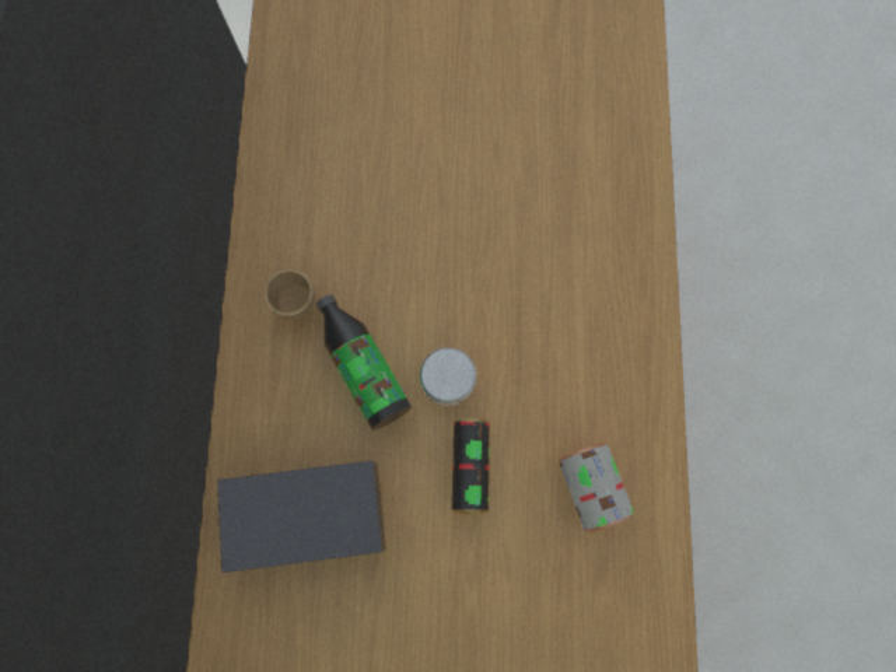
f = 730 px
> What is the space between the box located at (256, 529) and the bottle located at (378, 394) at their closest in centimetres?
4.6 centimeters
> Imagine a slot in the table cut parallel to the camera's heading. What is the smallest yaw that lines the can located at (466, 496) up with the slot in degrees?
2 degrees
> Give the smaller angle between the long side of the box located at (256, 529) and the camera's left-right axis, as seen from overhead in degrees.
7 degrees
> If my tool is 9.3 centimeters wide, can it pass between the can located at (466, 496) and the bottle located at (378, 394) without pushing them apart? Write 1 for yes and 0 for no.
0
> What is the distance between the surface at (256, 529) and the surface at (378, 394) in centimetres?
24.8 centimeters
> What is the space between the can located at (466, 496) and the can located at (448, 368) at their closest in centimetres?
2.5 centimeters
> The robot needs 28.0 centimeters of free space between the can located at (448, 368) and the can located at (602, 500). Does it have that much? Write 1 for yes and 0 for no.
0
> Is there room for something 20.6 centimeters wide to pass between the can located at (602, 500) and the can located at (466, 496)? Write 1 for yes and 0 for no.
0
